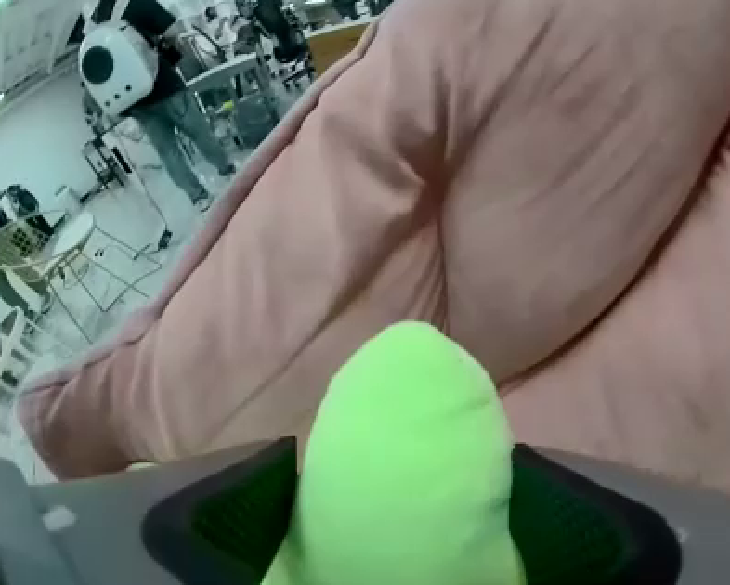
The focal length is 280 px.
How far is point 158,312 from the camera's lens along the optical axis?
0.167 meters

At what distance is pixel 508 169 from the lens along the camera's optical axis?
10.1 cm

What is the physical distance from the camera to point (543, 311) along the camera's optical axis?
12.3cm

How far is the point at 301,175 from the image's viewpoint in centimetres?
13.6

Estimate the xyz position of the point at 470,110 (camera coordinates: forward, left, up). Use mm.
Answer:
(97, -40, 73)

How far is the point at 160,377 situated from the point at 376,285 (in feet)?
0.476

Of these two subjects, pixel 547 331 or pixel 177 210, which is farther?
pixel 177 210

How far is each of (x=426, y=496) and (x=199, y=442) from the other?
156 mm

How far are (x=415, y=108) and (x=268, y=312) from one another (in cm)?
11.5

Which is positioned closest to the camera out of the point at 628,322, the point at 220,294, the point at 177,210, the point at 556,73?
the point at 556,73

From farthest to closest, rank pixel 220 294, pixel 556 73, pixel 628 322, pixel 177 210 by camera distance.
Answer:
pixel 177 210
pixel 220 294
pixel 628 322
pixel 556 73

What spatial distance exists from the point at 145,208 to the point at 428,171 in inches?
132.62

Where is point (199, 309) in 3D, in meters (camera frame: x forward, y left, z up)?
(0.151, 0.095, -0.009)

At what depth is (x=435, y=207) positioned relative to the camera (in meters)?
0.127

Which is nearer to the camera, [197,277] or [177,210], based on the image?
[197,277]

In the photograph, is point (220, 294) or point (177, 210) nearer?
point (220, 294)

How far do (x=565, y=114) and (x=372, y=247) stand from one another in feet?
0.321

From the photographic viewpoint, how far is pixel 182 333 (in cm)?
15.2

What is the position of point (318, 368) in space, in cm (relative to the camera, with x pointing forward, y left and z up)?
(14.0, 2.4, -3.9)

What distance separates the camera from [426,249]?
0.429 ft

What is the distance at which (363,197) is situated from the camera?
0.410 feet

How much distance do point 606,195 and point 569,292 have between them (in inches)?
1.88

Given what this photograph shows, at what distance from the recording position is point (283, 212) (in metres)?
0.138
